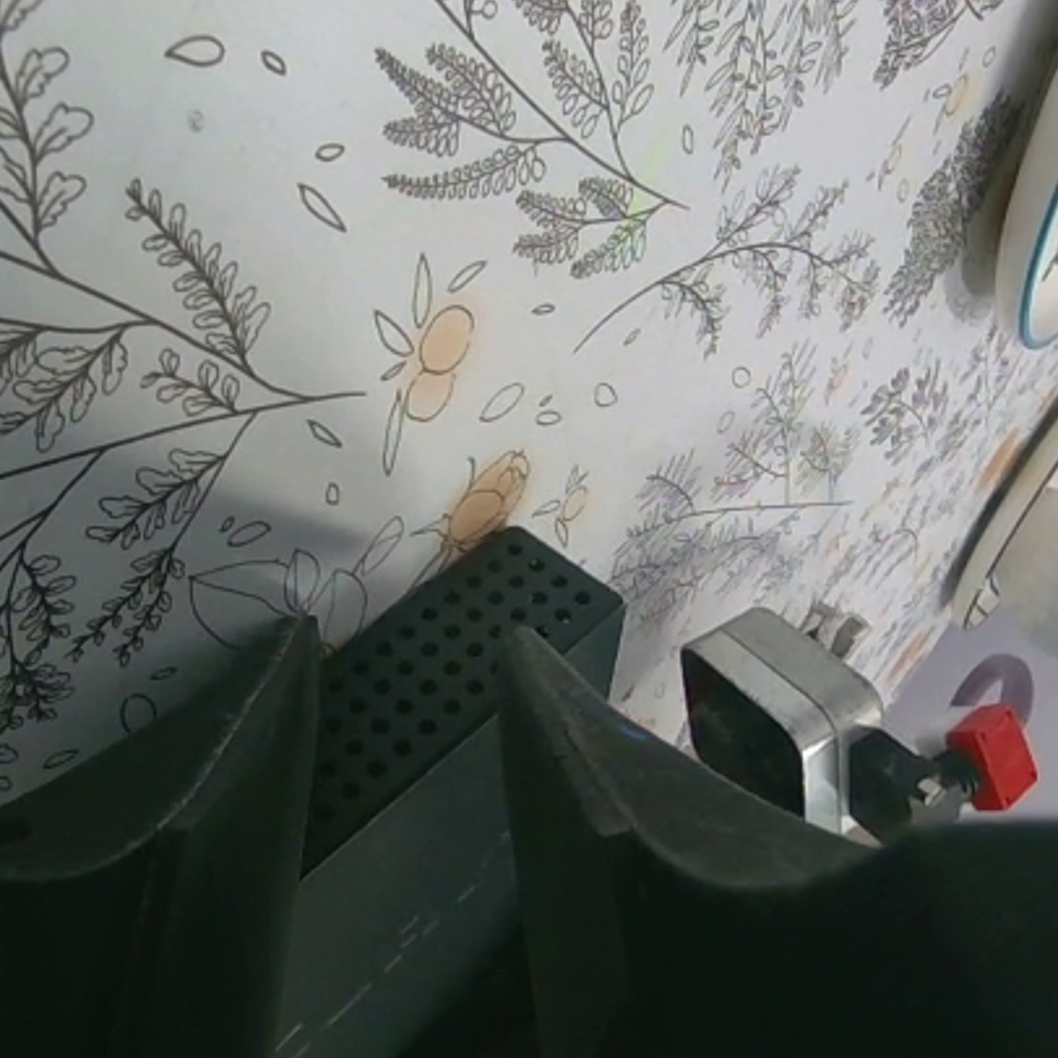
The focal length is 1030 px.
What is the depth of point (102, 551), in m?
0.115
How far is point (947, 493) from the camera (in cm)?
47.2
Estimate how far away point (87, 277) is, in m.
0.096
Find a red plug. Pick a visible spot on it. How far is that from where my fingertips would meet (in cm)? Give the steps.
Where the fingertips would meet: at (402, 644), depth: about 14.9 cm
Red plug: at (991, 751), depth: about 20.9 cm
Ahead = object depth - fingertip depth = 20.9 - 14.9 = 6.0 cm
Right of the fingertips: about 12.1 cm
Down from the fingertips: about 3.0 cm
Straight-line distance = sqrt(ahead^2 + right^2 + down^2) = sqrt(6.0^2 + 12.1^2 + 3.0^2) = 13.8 cm
